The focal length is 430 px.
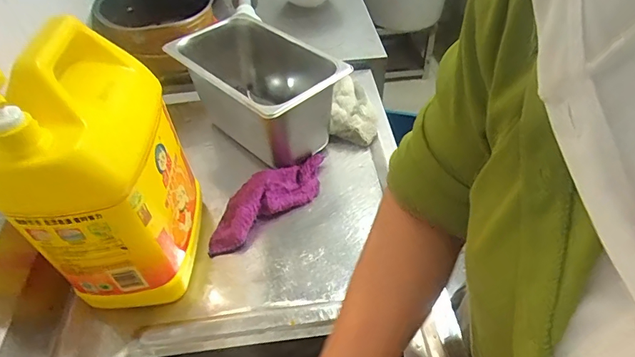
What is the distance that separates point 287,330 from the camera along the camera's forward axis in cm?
49.1

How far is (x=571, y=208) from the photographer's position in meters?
0.20

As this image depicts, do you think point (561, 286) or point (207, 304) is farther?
point (207, 304)

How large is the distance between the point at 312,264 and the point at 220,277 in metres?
0.12

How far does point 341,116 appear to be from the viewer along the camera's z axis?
2.326ft

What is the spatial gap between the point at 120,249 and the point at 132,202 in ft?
0.18

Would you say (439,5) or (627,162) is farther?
(439,5)

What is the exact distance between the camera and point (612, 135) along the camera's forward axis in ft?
0.56

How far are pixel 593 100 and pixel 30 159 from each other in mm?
371

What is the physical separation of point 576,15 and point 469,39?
0.241 ft

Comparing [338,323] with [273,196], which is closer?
[338,323]

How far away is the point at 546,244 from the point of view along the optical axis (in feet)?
0.69

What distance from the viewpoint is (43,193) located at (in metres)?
0.35

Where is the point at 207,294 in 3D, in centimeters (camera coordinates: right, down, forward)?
(-13.4, 14.3, 52.7)

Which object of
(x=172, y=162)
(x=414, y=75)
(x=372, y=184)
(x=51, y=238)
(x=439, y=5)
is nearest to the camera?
(x=51, y=238)

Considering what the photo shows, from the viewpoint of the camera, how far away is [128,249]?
1.412 ft

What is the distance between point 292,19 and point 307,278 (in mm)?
666

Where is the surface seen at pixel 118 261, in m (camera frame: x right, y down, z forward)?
(-0.201, 0.084, 0.437)

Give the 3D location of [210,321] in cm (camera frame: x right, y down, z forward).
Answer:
(-12.5, 16.8, 50.3)

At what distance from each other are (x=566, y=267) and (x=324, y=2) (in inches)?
36.46

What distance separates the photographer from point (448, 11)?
1954 mm

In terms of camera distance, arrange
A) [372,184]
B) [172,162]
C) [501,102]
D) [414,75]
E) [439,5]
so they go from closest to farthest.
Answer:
1. [501,102]
2. [172,162]
3. [372,184]
4. [439,5]
5. [414,75]

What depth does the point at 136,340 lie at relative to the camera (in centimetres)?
49.7
